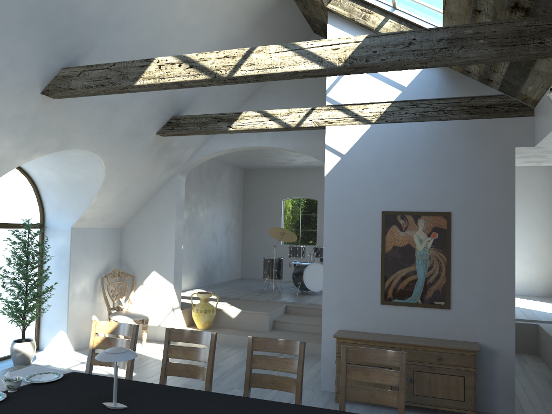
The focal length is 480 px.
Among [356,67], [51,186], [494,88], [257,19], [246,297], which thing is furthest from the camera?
[246,297]

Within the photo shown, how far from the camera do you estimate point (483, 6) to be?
3569 millimetres

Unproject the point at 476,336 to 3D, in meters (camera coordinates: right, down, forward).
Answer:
(2.11, 1.37, 5.03)

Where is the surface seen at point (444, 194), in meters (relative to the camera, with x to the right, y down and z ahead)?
(1.84, -0.13, 5.21)

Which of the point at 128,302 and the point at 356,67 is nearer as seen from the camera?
the point at 356,67

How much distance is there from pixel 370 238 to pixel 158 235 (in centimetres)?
382

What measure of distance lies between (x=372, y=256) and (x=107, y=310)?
4563 mm

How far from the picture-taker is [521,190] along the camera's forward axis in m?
10.8

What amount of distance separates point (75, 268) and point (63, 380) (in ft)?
12.8

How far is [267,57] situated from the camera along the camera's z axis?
12.6 feet

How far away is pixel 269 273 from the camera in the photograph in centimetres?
1014

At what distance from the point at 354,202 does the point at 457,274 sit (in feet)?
4.44

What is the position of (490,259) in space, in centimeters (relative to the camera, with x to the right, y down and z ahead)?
(226, 55, 503)

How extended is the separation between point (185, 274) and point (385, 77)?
628 cm

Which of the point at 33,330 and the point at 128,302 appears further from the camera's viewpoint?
the point at 128,302

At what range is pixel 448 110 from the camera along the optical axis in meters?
5.26

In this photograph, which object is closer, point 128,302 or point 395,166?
point 395,166

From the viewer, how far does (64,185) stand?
678 cm

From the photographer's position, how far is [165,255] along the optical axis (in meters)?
7.75

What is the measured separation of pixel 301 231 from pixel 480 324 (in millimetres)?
7626

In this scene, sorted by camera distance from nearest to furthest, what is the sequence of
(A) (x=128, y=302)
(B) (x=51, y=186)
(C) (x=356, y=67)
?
(C) (x=356, y=67), (B) (x=51, y=186), (A) (x=128, y=302)

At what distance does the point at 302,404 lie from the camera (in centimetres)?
508

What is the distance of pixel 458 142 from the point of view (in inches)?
204
